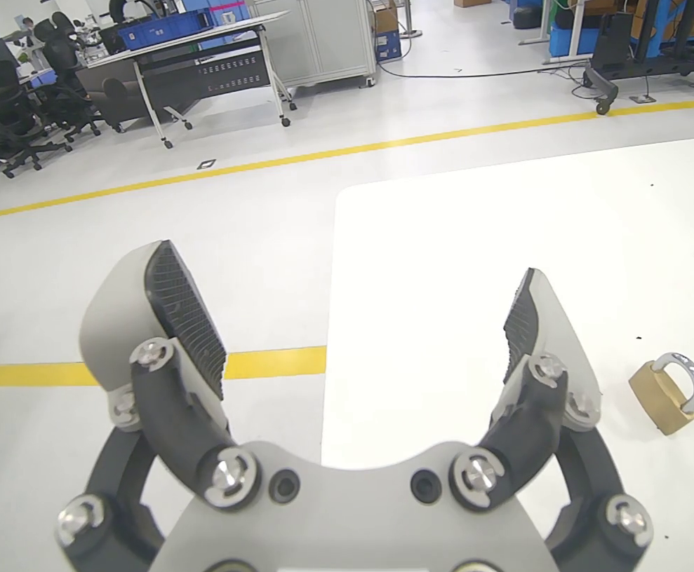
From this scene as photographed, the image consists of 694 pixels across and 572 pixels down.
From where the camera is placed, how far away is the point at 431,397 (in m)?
0.288

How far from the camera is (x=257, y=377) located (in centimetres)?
118.2

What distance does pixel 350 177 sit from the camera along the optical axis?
1904mm

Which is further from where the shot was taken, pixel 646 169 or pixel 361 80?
pixel 361 80

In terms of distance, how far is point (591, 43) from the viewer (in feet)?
7.732

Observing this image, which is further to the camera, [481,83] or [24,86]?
[24,86]

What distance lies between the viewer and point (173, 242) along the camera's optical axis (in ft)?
5.997

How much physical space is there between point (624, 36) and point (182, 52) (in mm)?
3062

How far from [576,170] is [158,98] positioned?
323.5 centimetres

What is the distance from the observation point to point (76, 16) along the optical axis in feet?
9.913

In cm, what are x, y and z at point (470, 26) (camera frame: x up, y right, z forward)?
(322.8, 153.2, 374.5)

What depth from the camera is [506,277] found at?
346mm

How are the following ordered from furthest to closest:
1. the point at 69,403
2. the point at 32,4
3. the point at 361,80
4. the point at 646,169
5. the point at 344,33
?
the point at 32,4 → the point at 361,80 → the point at 344,33 → the point at 69,403 → the point at 646,169

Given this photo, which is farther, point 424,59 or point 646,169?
point 424,59

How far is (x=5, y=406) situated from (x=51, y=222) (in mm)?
1523

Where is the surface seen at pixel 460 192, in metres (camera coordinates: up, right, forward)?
(0.129, 0.157, 0.446)

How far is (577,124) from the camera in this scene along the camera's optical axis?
1.803 m

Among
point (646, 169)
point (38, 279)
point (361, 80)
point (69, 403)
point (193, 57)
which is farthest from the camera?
point (361, 80)

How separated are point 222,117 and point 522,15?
11.473 feet

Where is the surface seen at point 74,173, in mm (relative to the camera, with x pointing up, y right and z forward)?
(981, -2408, 2862)

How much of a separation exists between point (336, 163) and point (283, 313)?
44.21 inches

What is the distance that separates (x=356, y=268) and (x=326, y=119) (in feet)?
8.146

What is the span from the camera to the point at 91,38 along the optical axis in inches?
113.39
